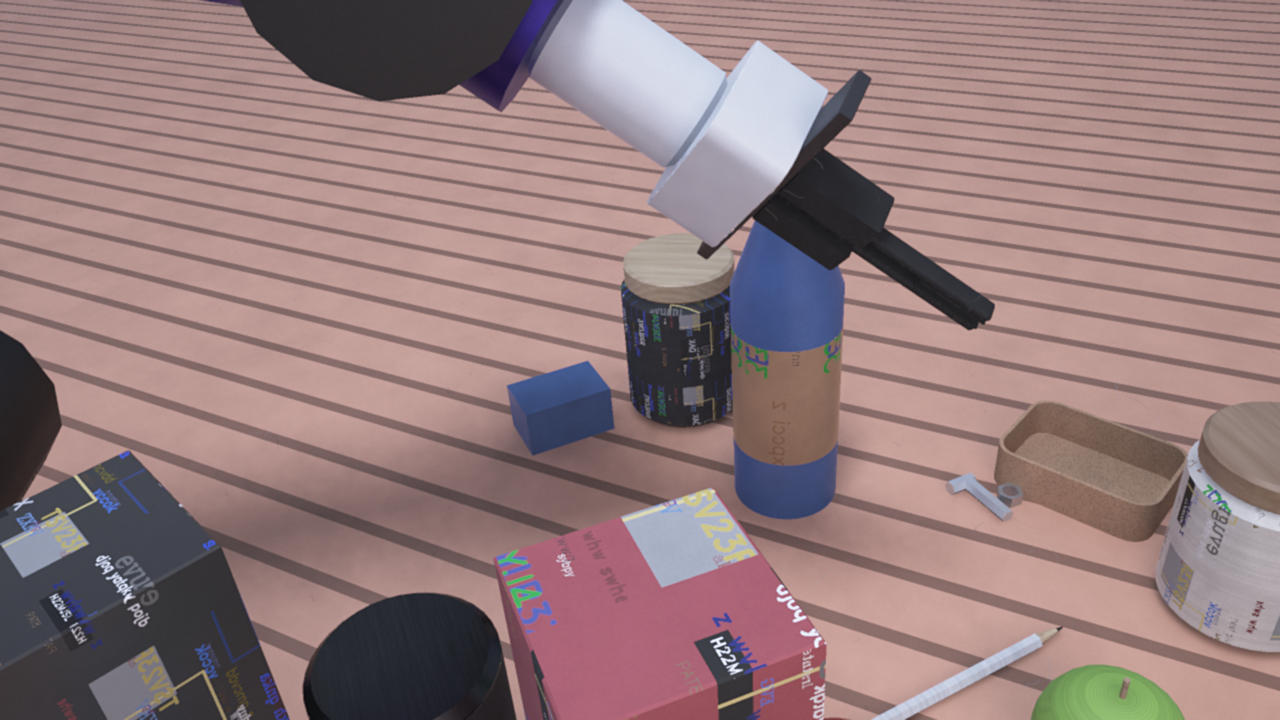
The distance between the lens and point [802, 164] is thirty-nine centimetres.
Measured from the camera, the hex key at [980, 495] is fifty-nine centimetres away.
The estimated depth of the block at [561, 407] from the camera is sixty-five centimetres.
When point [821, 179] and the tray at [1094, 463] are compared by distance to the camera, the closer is point [821, 179].
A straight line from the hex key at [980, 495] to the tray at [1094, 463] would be eight centimetres long.
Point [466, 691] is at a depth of thirty-seven centimetres.
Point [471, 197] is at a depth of one hundred centimetres.
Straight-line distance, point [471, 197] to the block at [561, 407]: forty-two centimetres.
